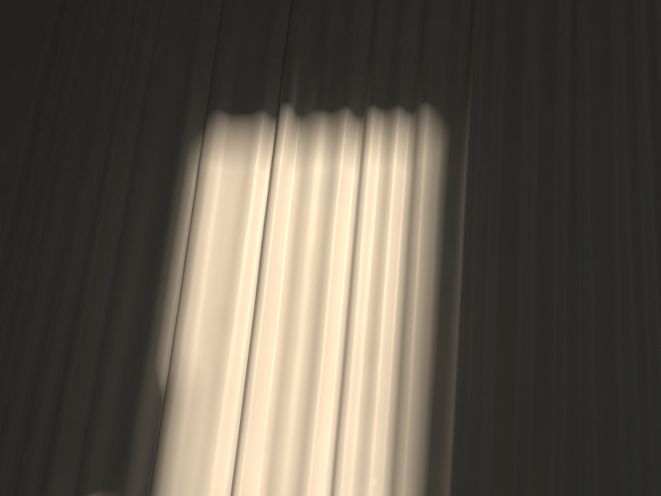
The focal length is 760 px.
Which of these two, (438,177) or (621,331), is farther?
(438,177)

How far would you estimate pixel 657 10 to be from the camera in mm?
5438

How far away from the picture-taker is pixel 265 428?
16.4 feet

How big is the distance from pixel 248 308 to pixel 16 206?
2128 millimetres

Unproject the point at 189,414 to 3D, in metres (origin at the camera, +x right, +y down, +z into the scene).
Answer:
(-0.96, 1.13, 5.11)

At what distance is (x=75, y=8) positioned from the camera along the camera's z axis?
668 centimetres

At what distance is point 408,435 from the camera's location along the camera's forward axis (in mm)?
4675

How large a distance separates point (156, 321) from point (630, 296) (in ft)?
10.4

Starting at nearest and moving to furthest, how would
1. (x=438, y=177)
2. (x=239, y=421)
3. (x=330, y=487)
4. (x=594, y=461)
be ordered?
(x=594, y=461)
(x=330, y=487)
(x=239, y=421)
(x=438, y=177)

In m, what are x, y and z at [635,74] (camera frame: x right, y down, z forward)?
(2.04, -1.15, 5.29)

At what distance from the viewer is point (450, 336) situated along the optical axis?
4902 millimetres

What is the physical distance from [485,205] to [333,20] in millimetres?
1947

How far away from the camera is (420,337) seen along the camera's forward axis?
4928 millimetres

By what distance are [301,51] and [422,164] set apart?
1375 mm

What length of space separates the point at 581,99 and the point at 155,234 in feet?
10.3

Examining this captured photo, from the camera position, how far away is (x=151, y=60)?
641 centimetres

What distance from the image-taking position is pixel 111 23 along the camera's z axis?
6532 mm

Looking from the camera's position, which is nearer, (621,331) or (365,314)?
(621,331)

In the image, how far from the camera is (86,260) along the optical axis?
5.77 meters

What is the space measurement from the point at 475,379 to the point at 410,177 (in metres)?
1.53

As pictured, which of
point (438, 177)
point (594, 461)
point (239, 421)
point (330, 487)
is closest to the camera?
point (594, 461)

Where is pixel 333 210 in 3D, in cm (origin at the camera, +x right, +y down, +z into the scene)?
(2, -26, 541)

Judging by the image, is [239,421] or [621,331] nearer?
[621,331]
